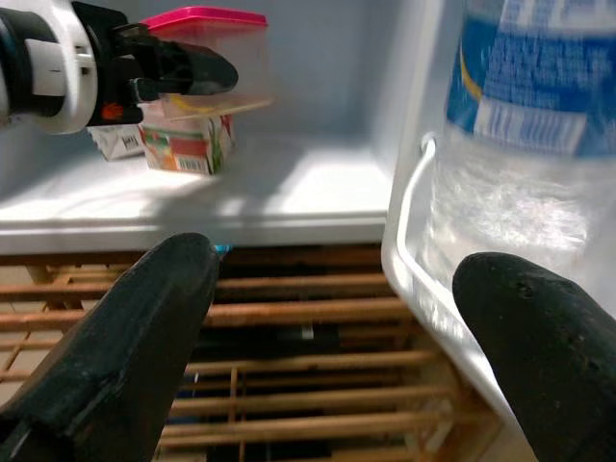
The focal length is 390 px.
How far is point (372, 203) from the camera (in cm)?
32.3
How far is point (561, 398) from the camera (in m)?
0.064
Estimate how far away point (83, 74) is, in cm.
19.1
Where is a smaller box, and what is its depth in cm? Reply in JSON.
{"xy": [195, 144], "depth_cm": 35.0}
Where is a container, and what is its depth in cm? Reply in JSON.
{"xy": [234, 33], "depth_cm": 29.0}
